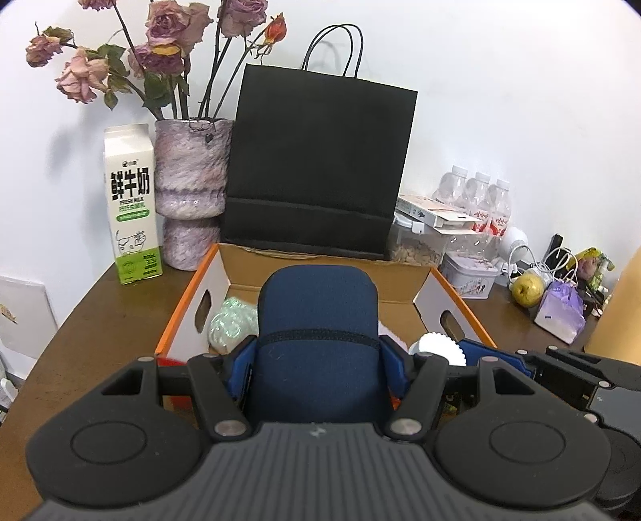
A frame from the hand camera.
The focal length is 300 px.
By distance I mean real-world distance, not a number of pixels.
Tell me the distance between point (519, 192) and point (382, 30).
=> It's about 0.469m.
Tell me the distance between point (336, 300) and point (234, 138).
=> It's about 0.328m.
Tell me the distance between point (467, 254) and point (525, 417).
=> It's about 0.556m.
In this picture, how far from the camera is point (478, 88)?
=> Depth: 0.461m.
Need the farther of point (525, 417) and point (519, 192) from the camera.
=> Point (519, 192) is deeper.
Which is further into the scene, point (467, 254) or point (234, 138)?
=> Point (467, 254) is the more distant one.
